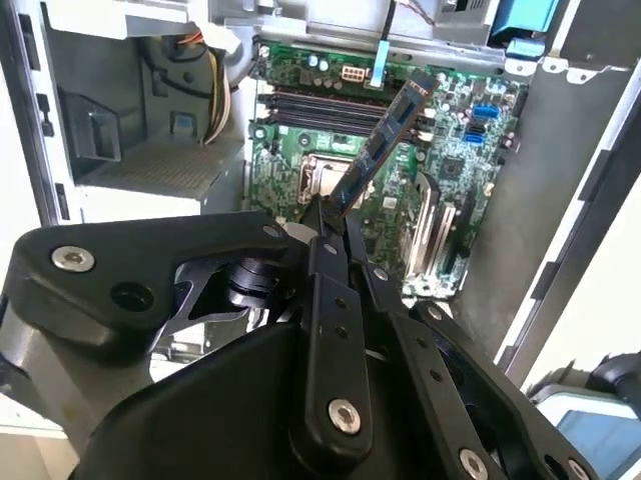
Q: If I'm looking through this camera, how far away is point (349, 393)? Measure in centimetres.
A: 6.7 centimetres
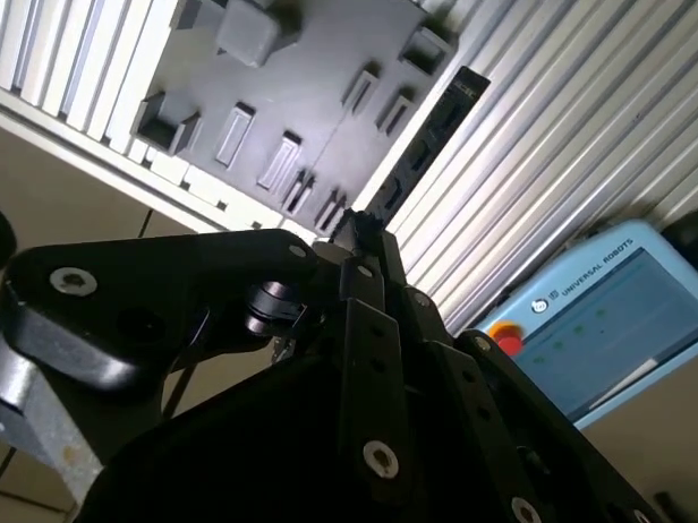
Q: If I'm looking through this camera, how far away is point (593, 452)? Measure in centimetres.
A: 8.7 centimetres
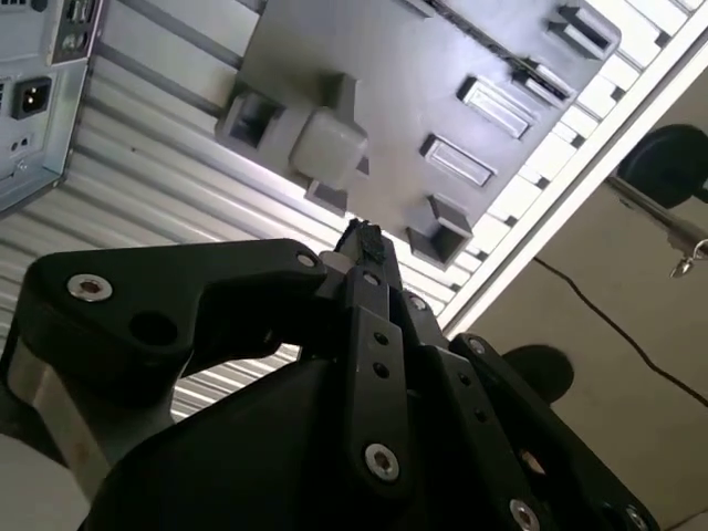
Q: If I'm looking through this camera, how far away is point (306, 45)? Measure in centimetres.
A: 29.5 centimetres
